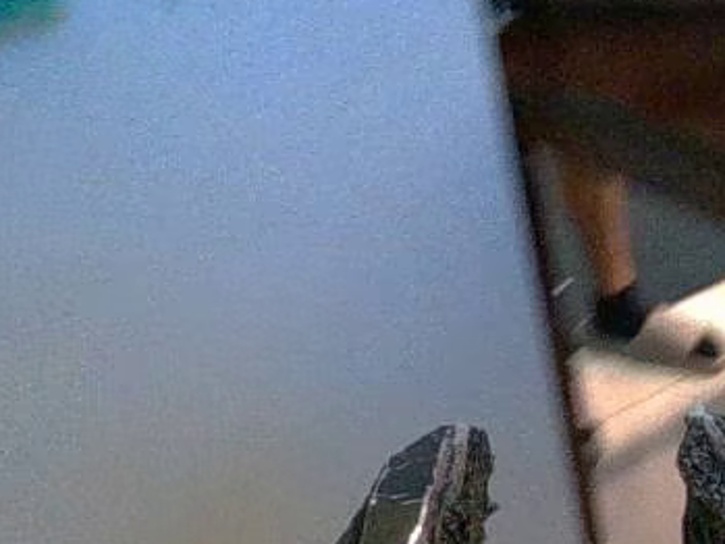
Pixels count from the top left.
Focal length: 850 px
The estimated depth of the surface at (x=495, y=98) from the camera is 62.3 cm.
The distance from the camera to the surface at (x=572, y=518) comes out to 84.1 cm.
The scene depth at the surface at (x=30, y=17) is 49.4 cm.
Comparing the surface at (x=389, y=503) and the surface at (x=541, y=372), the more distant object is the surface at (x=541, y=372).
